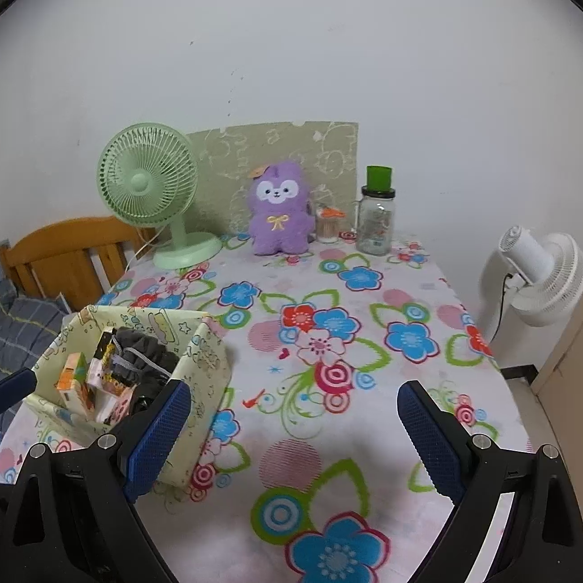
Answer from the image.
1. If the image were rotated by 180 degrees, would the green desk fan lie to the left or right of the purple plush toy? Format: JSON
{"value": "right"}
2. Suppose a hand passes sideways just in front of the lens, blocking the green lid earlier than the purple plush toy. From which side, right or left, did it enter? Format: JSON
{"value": "right"}
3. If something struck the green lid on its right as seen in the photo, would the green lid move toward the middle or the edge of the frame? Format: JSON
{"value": "the middle"}
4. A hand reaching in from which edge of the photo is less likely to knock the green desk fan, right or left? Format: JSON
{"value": "right"}
